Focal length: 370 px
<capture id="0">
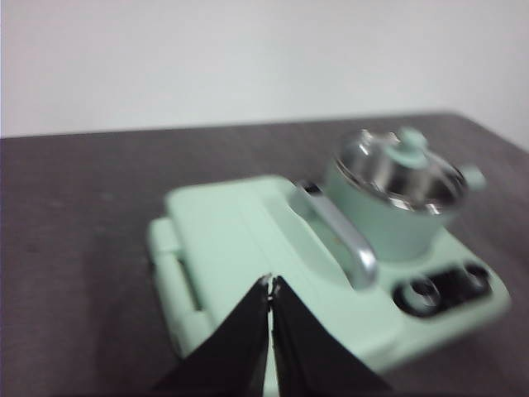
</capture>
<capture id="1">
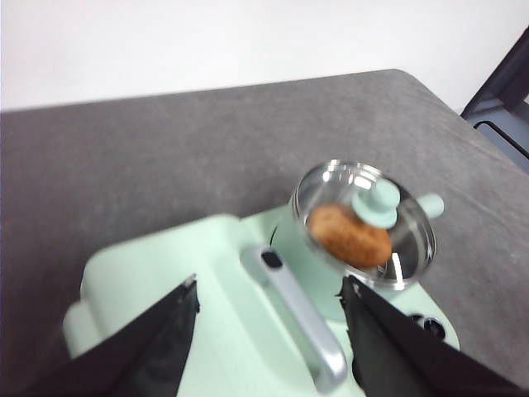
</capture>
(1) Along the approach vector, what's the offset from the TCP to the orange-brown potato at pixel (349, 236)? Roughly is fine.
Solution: About 9 in.
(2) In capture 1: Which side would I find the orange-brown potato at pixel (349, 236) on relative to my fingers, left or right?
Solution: Right, judging by the image.
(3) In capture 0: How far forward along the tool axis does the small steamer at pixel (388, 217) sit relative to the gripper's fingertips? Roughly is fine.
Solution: 10 in along the approach axis.
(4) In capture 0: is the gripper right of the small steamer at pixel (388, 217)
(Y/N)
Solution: N
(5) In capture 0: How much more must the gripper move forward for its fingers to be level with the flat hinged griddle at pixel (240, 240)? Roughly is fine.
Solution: Something like 10 in.
